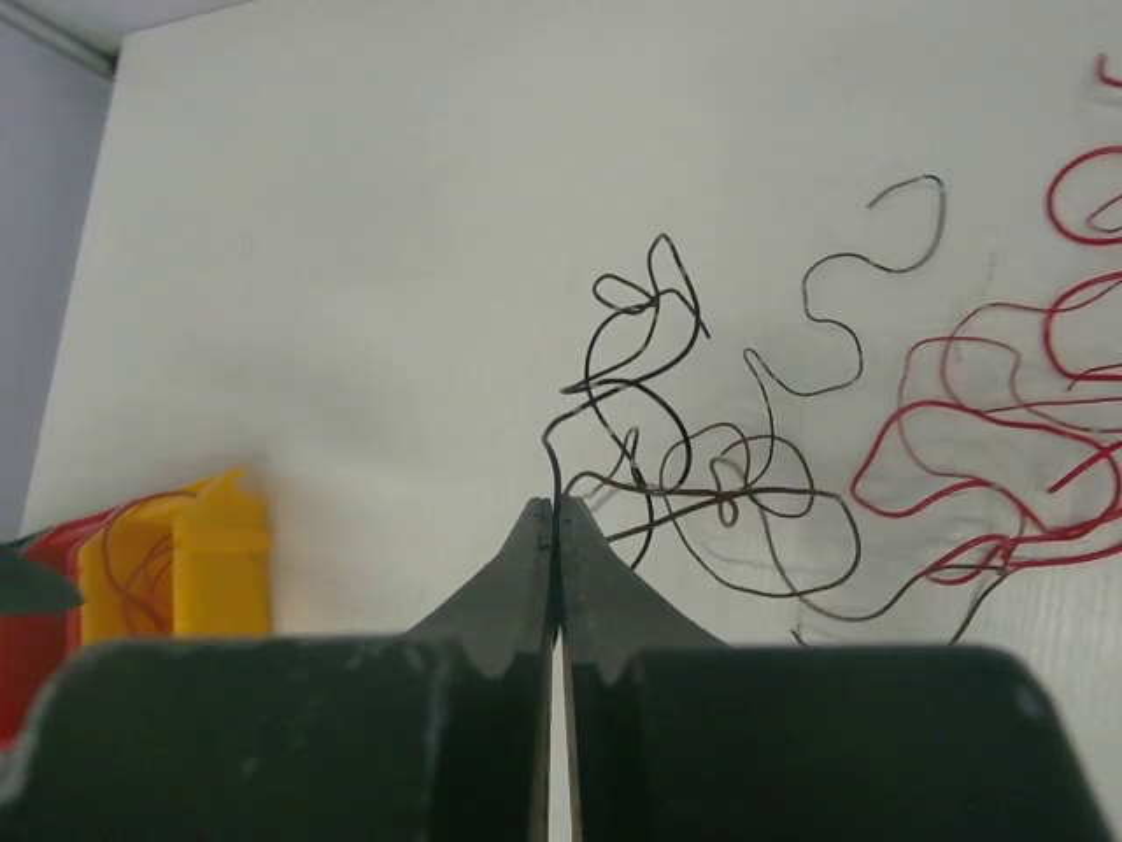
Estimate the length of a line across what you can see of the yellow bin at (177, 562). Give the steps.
Physical size ≈ 13.1 cm
Edges: (78, 561), (267, 552)
Apparent size = √((267 - 78)² + (561 - 552)²) = 189 px
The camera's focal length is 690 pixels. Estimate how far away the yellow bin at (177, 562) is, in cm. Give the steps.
Depth = focal length × physical size / apparent size = 690 × 13.1 / 189 = 47.8 cm
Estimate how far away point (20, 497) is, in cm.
75.0
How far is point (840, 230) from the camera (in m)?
0.360
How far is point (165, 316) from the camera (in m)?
0.619
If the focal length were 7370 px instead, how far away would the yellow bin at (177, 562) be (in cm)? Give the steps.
Depth = focal length × physical size / apparent size = 7370 × 13.1 / 189 = 510.8 cm
